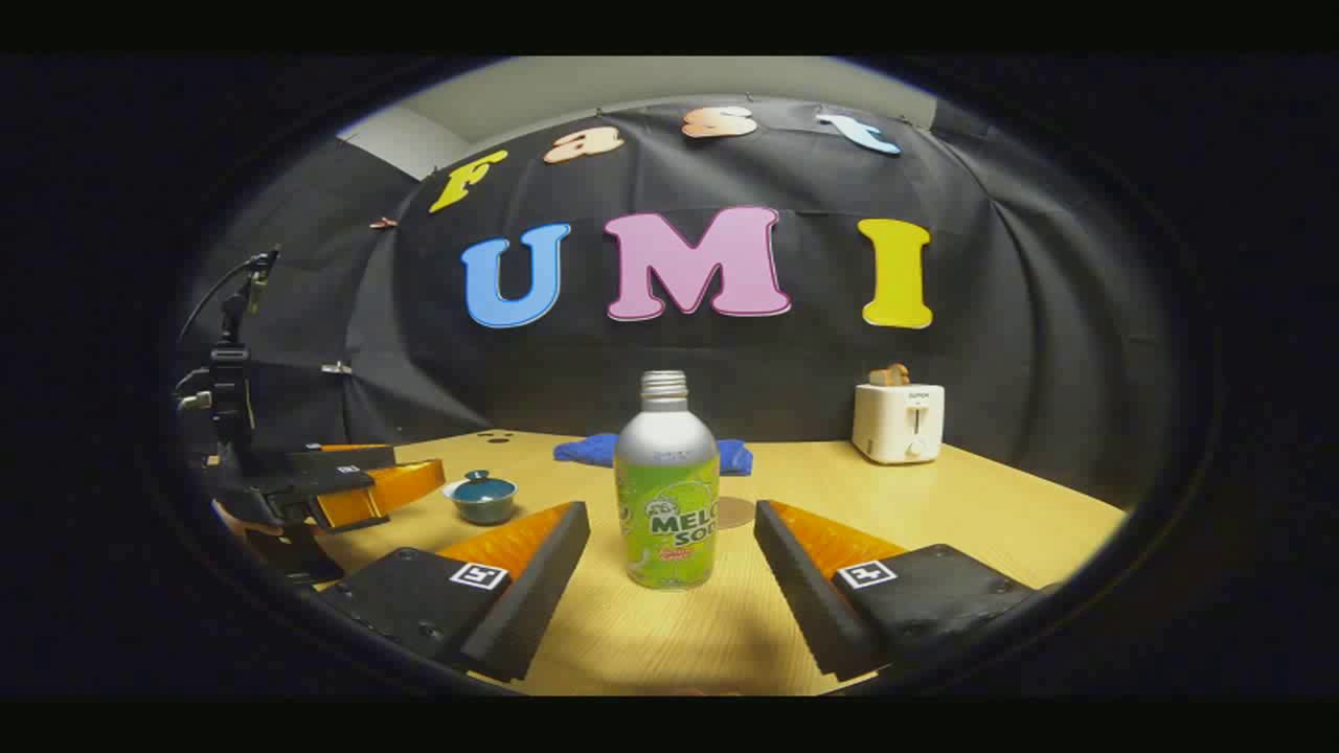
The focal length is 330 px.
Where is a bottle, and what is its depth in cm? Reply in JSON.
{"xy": [666, 456], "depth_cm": 18.3}
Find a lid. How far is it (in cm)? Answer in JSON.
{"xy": [481, 489], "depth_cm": 30.4}
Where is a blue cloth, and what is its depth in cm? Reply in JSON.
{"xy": [592, 451], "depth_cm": 60.0}
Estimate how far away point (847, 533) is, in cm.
10.4
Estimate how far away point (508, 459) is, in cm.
59.8
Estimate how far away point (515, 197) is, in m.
0.684
